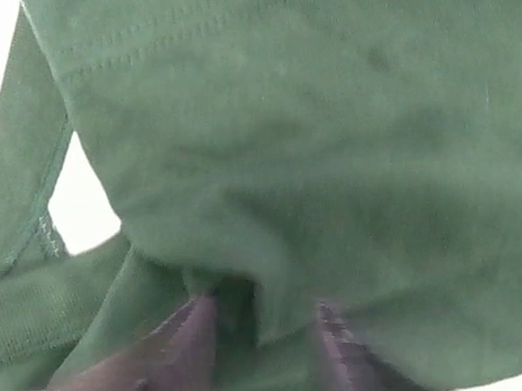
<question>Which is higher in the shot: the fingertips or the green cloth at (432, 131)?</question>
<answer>the green cloth at (432, 131)</answer>
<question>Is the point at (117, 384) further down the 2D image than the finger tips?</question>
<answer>yes</answer>
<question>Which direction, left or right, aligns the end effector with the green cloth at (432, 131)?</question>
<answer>right</answer>
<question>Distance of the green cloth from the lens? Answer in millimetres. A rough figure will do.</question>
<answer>162</answer>
